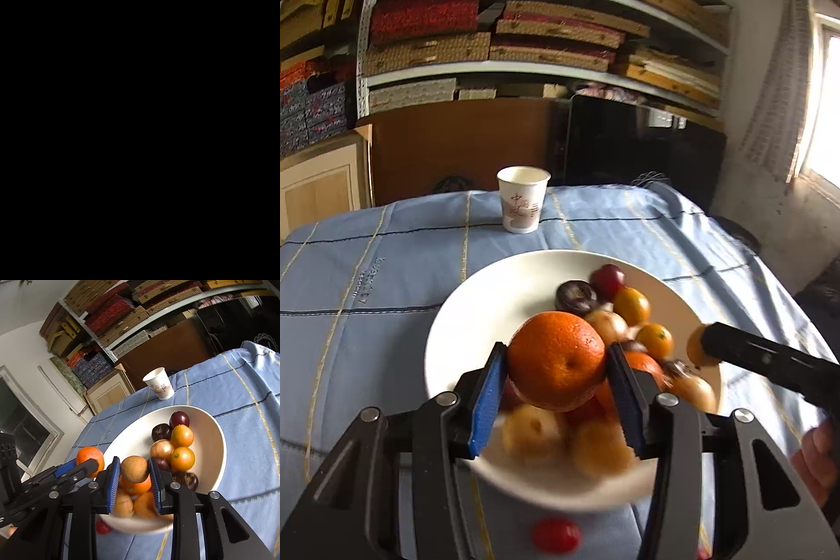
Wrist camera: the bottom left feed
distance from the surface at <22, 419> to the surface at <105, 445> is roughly 1.31 m
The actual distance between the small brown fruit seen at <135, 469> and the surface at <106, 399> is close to 1.44 m.
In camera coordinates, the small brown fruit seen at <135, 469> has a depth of 0.11 m.
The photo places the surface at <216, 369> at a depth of 0.34 m.
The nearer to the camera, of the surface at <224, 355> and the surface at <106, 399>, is the surface at <224, 355>.
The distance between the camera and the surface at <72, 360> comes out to 1.44 m.
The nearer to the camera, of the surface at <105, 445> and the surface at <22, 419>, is the surface at <105, 445>.
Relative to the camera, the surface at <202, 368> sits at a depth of 0.39 m.
